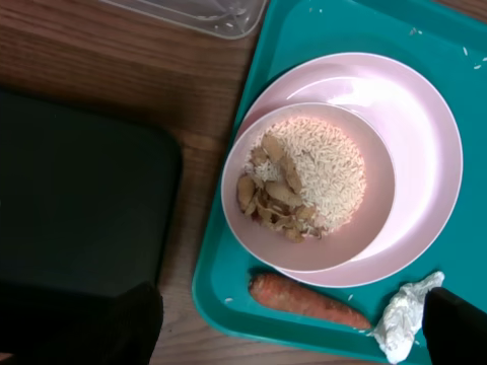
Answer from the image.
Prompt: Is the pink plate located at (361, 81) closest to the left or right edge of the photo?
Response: Right.

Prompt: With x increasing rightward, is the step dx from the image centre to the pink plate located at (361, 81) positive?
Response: Yes.

